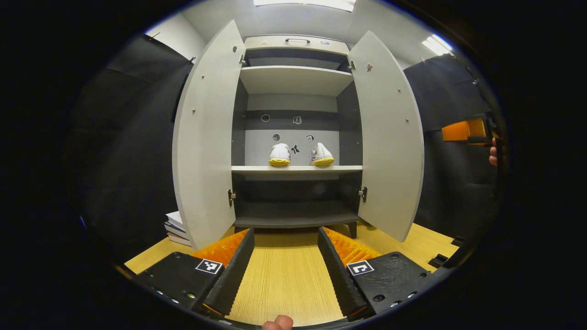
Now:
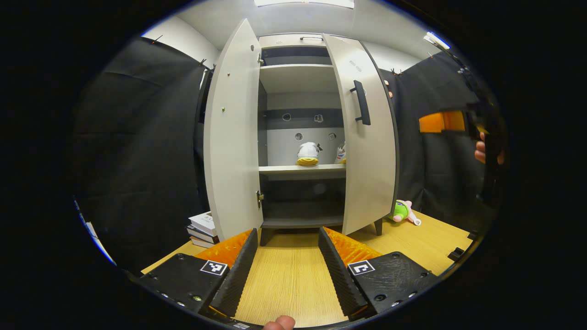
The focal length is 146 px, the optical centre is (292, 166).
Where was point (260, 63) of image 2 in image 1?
[242, 64]
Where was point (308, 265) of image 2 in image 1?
[279, 266]
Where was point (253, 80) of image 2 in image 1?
[232, 81]
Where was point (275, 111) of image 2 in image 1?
[254, 112]
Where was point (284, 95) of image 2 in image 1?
[265, 95]
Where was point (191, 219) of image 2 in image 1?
[168, 215]
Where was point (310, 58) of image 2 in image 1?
[294, 60]
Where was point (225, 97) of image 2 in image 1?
[198, 98]
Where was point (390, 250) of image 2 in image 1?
hidden
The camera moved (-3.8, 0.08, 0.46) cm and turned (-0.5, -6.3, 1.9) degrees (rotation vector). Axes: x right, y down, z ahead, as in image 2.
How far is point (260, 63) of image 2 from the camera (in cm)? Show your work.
Same point in image 1: (242, 64)
Lens distortion: too large to triangulate
Depth ≈ 43.3 cm
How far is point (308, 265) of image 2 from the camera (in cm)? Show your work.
Same point in image 1: (279, 266)
Lens distortion: too large to triangulate
Depth ≈ 34.6 cm
